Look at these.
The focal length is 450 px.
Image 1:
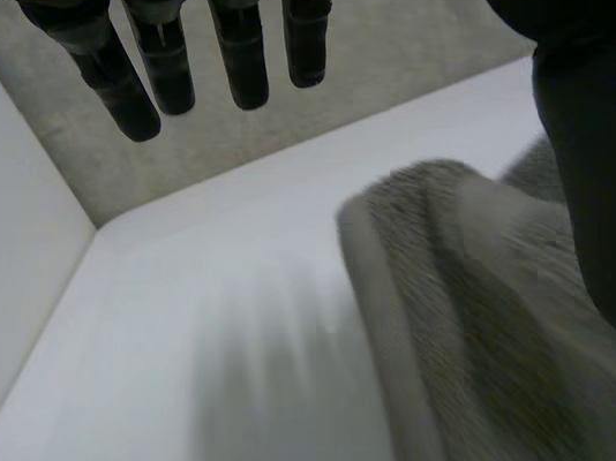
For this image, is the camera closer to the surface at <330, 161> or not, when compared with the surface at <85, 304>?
nope

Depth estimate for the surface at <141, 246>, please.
roughly 52.6 cm

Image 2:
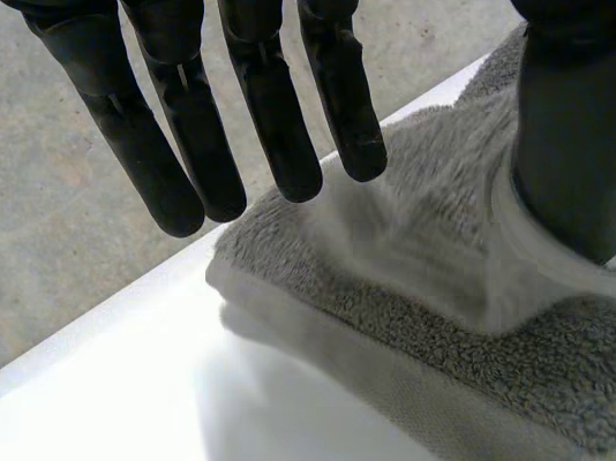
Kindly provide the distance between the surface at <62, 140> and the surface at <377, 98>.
roughly 41.6 cm

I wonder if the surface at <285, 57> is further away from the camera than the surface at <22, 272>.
yep

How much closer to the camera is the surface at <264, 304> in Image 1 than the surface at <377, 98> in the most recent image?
32.5 cm

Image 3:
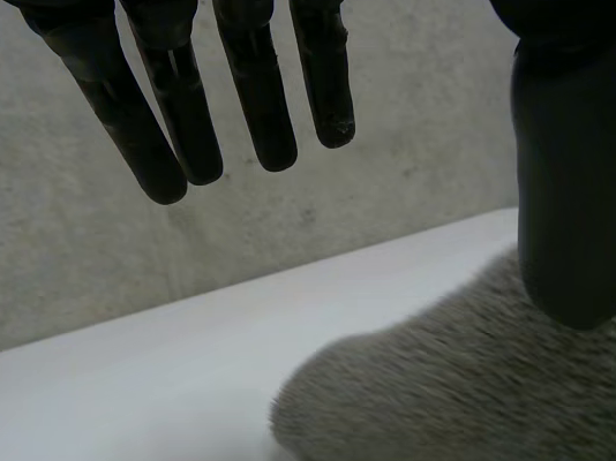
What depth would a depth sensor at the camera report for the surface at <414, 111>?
roughly 76.8 cm

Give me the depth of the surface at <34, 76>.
roughly 52.3 cm

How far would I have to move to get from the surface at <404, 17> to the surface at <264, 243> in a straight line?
roughly 43.5 cm

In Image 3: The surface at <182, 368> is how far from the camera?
roughly 38.7 cm

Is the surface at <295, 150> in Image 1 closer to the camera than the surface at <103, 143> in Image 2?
nope

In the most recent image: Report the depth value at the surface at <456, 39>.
roughly 79.5 cm

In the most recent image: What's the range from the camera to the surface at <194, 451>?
roughly 26.7 cm

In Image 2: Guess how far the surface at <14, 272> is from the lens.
roughly 52.5 cm

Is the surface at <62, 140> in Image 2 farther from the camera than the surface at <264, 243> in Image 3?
nope

